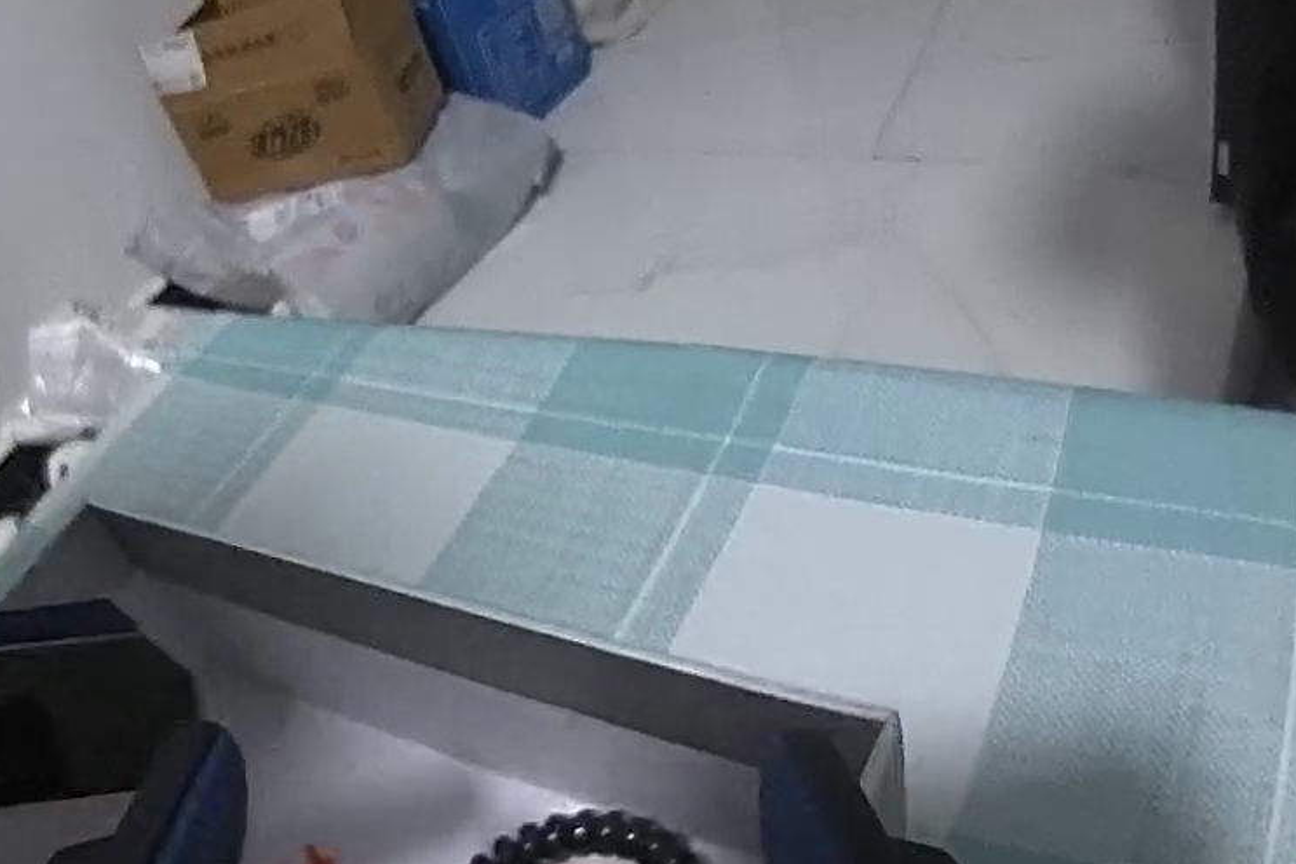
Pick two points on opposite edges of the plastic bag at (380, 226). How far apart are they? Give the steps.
Actual size ≈ 43.2 cm
Edges: (199, 294), (554, 163)
Size in the image = √((554 − 199)² + (294 − 163)²) = 378 px
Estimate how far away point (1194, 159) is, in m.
0.922
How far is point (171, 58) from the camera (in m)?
1.066
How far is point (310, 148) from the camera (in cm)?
111.7
